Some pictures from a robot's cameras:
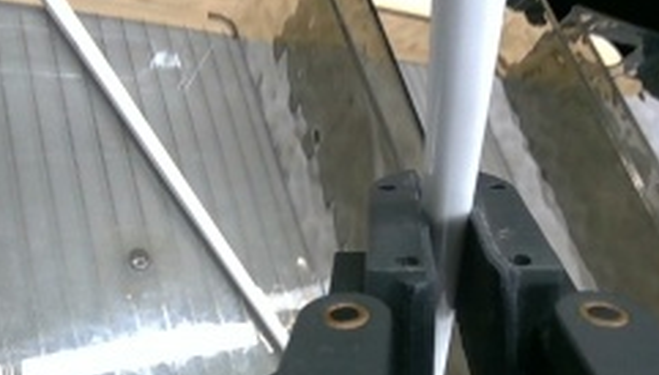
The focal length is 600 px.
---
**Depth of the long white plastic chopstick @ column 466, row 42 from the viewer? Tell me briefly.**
Approximately 0.07 m.

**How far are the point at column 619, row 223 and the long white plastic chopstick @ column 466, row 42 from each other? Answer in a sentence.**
I get 0.30 m.

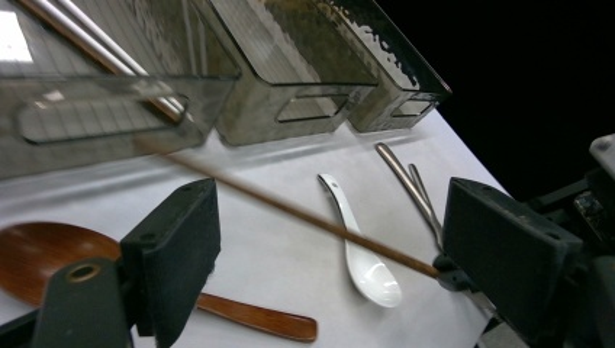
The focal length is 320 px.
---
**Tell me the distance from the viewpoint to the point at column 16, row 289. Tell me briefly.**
Somewhere near 0.14 m.

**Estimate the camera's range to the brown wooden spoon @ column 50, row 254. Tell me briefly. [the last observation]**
Roughly 0.15 m.

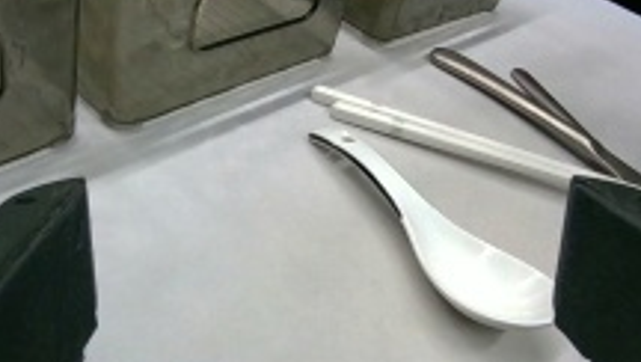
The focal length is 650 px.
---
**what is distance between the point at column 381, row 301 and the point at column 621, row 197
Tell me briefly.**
approx 0.16 m

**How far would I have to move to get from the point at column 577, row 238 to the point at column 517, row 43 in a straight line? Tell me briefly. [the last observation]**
Approximately 0.38 m.

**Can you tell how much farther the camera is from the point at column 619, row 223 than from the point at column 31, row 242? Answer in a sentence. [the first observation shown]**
It's 0.11 m farther away.

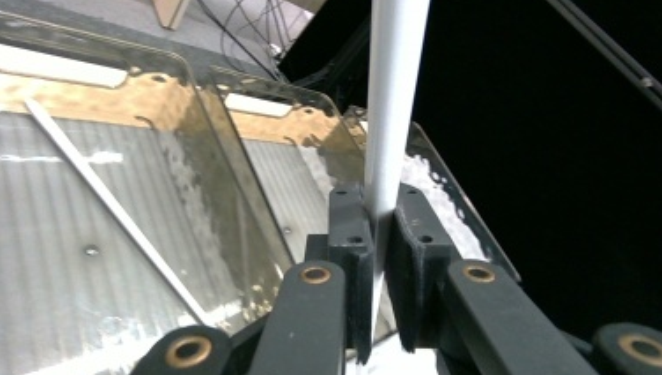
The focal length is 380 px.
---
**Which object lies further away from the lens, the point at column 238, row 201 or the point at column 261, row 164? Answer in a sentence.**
The point at column 261, row 164 is further away.

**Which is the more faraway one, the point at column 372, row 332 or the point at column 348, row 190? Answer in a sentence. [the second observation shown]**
That's the point at column 348, row 190.

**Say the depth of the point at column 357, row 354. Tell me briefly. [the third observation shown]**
0.22 m or so.

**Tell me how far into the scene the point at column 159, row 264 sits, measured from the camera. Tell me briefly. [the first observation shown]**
About 0.23 m.

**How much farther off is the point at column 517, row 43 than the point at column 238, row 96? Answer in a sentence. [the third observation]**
Depth difference is 0.13 m.

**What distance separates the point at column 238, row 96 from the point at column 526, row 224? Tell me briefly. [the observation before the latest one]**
Best guess: 0.15 m.

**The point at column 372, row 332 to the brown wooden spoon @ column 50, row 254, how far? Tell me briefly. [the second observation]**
About 0.21 m apart.

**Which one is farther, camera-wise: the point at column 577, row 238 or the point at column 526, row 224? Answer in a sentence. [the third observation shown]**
I think the point at column 526, row 224.

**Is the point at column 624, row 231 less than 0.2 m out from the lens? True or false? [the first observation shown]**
false

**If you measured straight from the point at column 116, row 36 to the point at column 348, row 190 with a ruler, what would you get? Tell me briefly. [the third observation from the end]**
Best guess: 0.25 m.

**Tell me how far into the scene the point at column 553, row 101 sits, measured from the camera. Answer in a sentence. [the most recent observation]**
That's 1.10 m.

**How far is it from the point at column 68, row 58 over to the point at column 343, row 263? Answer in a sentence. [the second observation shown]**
They're about 0.27 m apart.

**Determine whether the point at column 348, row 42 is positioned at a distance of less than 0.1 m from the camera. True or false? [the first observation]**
false

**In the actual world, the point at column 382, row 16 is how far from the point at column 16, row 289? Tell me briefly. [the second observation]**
Close to 0.53 m.

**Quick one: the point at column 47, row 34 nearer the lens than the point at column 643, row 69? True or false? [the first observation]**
true

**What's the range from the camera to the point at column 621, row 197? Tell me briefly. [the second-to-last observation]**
0.09 m from the camera.

